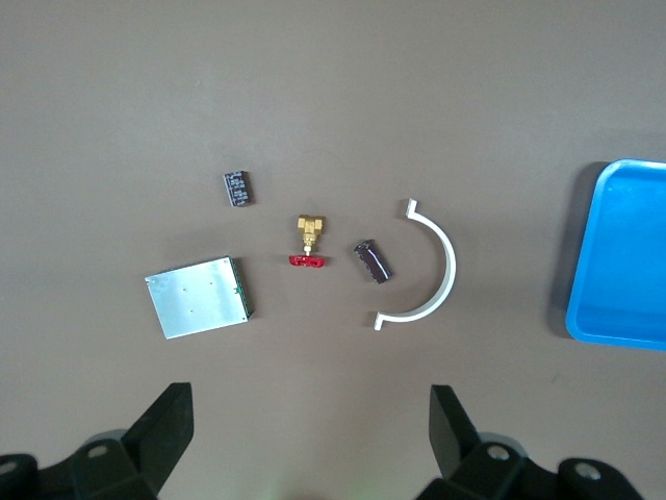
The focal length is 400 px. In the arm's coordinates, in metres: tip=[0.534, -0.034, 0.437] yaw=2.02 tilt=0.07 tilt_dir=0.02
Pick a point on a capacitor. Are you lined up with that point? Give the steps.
Capacitor: pixel (373, 260)
Where the gripper would land: (338, 249)
Error right in the image ≈ 0.050 m
Error up in the image ≈ -0.014 m
Image right, in the arm's axes = (cos(yaw), sin(yaw)) = (cos(2.02), sin(2.02)) = (-0.434, 0.901)
Image up, in the arm's axes = (-sin(yaw), cos(yaw)) = (-0.901, -0.434)
Move = error right × image right + error up × image up = 0.050 × (-0.434, 0.901) + (-0.014) × (-0.901, -0.434) = (-0.009, 0.051) m
Goal = tip + move = (0.534, -0.034) + (-0.009, 0.051) = (0.525, 0.017) m
Distance to move = √((-0.009)² + 0.051²) = 0.052 m
Lined up (within 0.02 m)? 0.052 ≥ 0.02, so no
